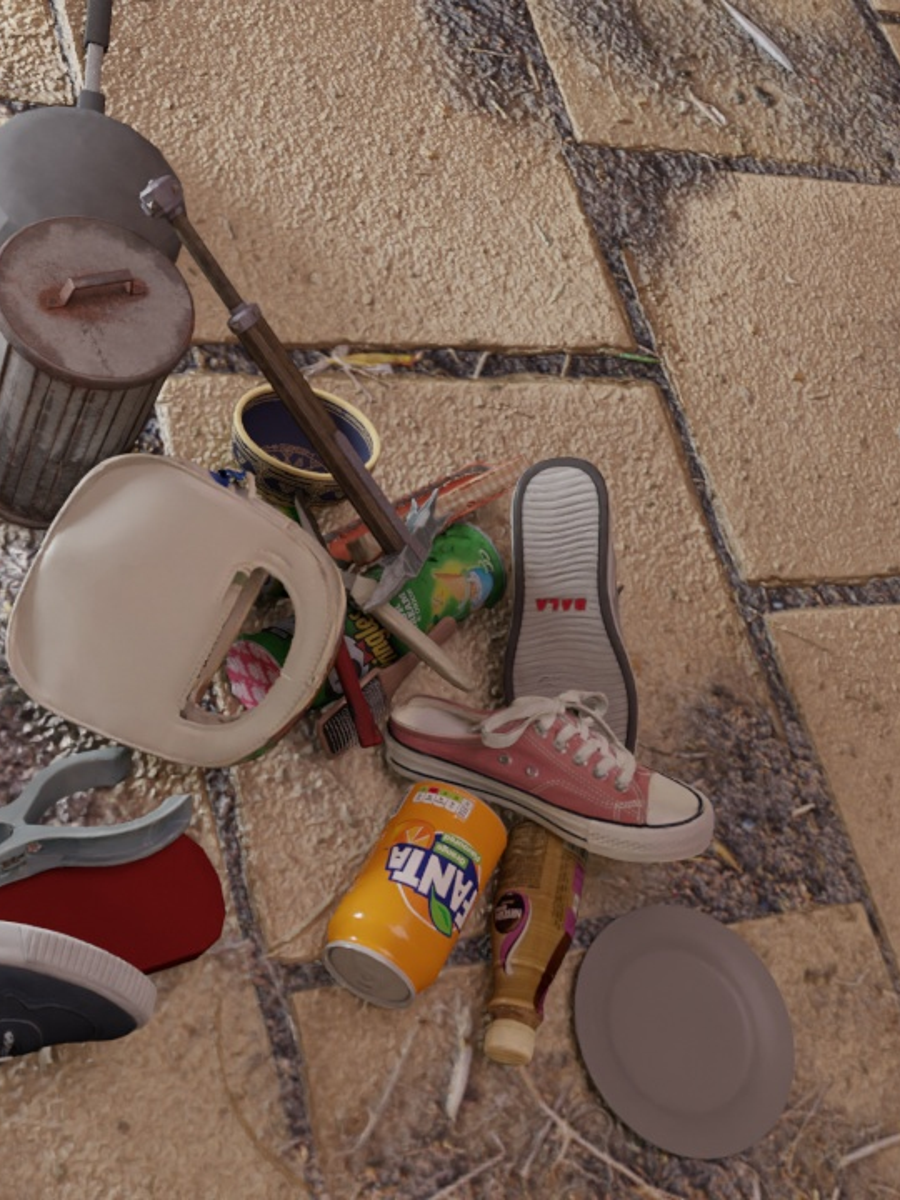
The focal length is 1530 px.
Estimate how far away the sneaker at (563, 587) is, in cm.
117.2
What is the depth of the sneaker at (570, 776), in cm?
106.4
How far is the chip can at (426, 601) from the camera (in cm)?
111.7
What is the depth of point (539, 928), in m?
1.020
